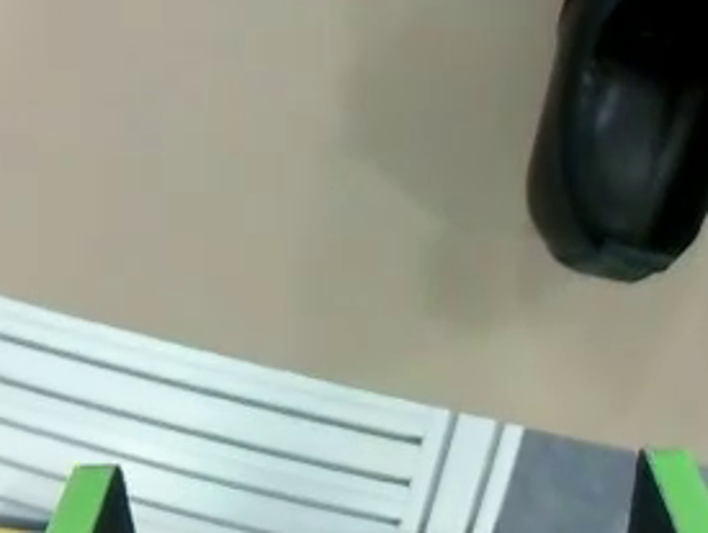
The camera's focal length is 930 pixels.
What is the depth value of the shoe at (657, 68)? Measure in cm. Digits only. 36.3
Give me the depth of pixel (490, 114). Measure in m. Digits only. 0.396
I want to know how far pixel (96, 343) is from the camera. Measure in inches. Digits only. 22.8
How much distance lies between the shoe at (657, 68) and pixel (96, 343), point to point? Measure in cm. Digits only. 38.1
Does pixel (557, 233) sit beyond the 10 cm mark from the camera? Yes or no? yes
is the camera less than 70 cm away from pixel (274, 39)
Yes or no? yes
